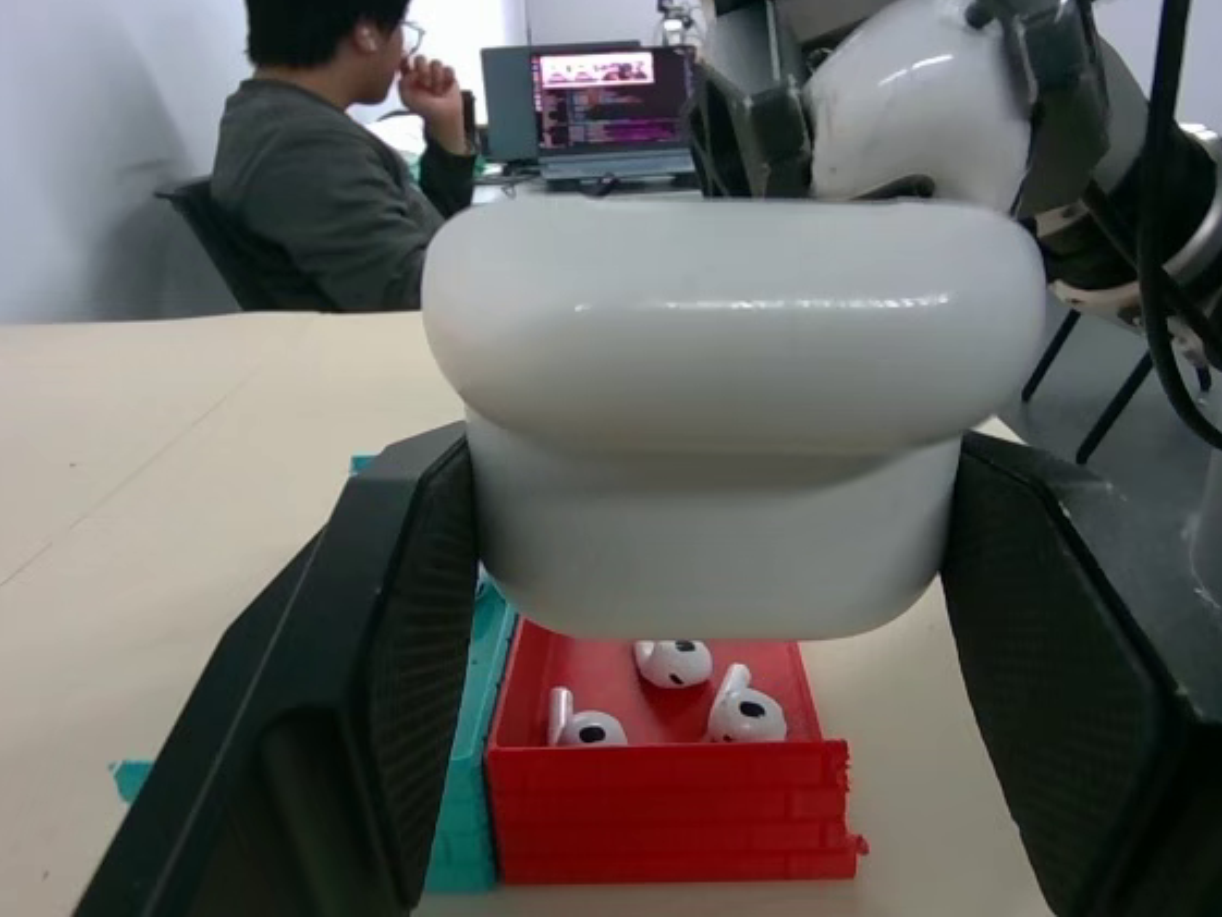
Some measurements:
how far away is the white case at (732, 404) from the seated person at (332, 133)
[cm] roughly 100.5 centimeters
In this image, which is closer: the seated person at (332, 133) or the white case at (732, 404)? the white case
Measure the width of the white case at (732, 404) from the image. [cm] roughly 5.0 centimeters
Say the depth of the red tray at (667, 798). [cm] roughly 17.9 centimeters
